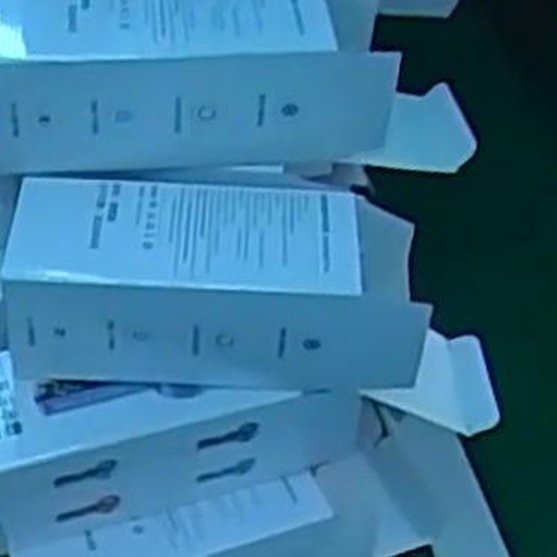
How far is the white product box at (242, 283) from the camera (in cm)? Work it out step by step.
Edges: (3, 291), (432, 308)
True size ≈ 21.0 cm
Apparent size = √((432 - 3)² + (308 - 291)²) = 429 px
Focal length ≈ 1170 px
Distance = focal length · true size / apparent size = 1170 · 21.0 / 429 = 57.3 cm
